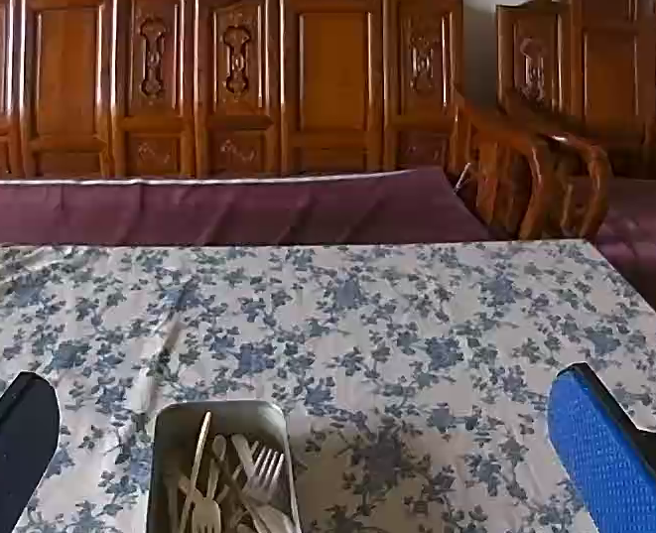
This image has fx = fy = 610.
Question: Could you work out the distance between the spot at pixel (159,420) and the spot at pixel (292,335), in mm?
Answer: 251 millimetres

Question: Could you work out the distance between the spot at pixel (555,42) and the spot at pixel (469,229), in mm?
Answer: 672 millimetres

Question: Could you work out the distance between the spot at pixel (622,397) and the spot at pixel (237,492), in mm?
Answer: 451 millimetres

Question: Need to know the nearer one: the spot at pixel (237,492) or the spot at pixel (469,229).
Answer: the spot at pixel (237,492)

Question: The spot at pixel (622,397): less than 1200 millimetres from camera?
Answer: yes

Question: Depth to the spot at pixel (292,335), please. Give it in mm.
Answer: 760 millimetres

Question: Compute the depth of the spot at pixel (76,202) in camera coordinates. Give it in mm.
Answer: 1334 millimetres

